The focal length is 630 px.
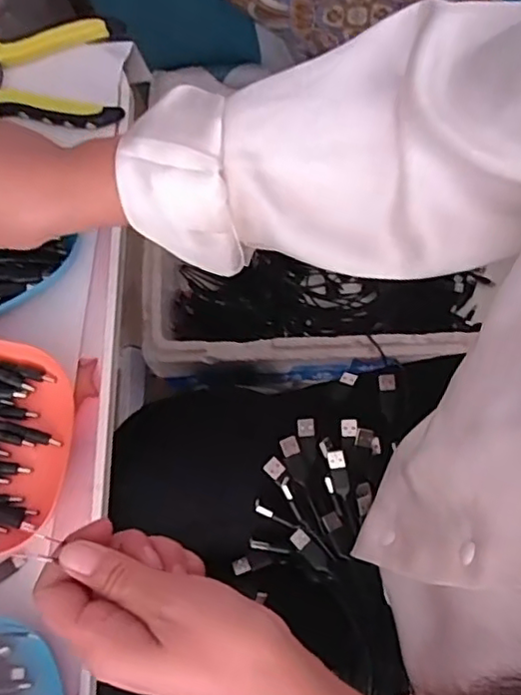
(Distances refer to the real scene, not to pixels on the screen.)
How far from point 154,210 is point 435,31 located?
177 mm

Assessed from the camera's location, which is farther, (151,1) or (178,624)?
(151,1)

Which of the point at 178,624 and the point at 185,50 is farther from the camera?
the point at 185,50

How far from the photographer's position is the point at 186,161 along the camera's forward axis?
14.37 inches

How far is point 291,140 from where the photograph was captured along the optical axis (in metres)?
0.364

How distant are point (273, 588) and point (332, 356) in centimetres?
40.1

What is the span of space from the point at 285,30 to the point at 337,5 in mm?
71

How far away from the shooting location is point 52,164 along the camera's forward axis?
0.393m

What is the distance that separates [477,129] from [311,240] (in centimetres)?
11.0

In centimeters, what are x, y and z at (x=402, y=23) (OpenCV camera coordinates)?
(7.7, -16.7, 35.5)

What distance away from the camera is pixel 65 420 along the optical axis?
1.403 ft

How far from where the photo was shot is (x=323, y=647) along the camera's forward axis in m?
0.419

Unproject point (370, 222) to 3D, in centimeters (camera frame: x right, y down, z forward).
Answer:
(6.5, -6.9, 37.4)

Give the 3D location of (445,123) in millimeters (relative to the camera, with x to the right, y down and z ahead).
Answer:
(91, -106, 318)

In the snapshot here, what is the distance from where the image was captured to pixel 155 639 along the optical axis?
251 mm

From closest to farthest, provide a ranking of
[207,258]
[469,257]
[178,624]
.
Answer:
[178,624] < [469,257] < [207,258]

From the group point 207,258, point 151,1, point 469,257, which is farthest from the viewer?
point 151,1

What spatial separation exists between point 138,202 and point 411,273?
162 millimetres

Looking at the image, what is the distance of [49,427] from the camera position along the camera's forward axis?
1.399 ft

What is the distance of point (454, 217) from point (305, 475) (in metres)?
0.200

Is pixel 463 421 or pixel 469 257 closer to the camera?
pixel 463 421

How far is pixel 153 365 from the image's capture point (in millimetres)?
832

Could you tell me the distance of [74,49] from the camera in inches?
20.53
